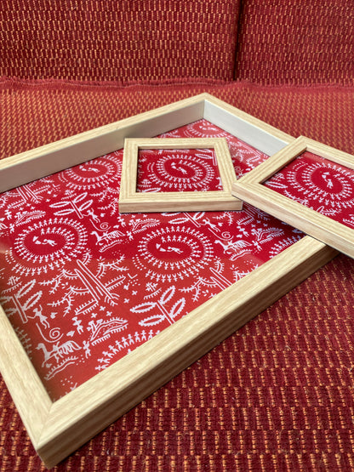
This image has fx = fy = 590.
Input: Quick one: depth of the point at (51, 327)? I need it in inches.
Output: 17.4 in
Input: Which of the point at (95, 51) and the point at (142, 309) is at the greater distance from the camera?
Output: the point at (95, 51)
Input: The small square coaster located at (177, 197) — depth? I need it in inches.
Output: 20.8 in
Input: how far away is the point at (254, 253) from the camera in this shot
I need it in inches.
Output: 19.7 in
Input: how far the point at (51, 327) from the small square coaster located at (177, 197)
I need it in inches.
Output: 6.5 in
